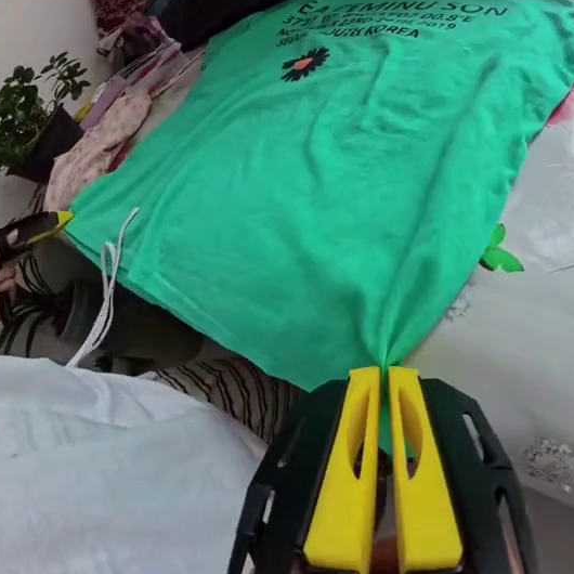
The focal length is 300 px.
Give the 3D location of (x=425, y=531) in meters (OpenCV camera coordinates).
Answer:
(0.027, 0.050, 0.045)

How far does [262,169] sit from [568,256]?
9.20 inches

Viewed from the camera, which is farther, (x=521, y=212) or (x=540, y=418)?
(x=521, y=212)

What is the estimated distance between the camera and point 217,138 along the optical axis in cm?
32.8

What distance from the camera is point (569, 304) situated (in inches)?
4.56

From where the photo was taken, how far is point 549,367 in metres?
0.11

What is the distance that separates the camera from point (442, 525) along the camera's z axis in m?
0.04

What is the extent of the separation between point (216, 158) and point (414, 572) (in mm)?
339

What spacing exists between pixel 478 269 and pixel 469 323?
1.32 inches

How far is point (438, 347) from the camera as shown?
5.71 inches

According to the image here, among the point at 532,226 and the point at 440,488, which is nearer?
the point at 440,488

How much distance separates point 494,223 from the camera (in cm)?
15.3

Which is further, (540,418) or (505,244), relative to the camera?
(505,244)

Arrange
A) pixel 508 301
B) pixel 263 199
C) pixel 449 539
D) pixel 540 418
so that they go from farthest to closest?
pixel 263 199, pixel 508 301, pixel 540 418, pixel 449 539

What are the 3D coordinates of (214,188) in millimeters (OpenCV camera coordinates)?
(-67, -89, 278)

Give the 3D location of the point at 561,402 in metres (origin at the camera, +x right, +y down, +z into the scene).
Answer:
(0.136, 0.050, 0.101)

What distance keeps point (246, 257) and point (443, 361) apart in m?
0.15

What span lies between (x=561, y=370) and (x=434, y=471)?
0.11 metres

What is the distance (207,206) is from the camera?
270 millimetres

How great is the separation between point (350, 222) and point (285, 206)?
53 millimetres

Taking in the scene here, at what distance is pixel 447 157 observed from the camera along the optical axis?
178 millimetres

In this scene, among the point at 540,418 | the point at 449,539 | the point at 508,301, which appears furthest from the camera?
the point at 508,301

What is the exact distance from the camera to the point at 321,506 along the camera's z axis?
58 millimetres
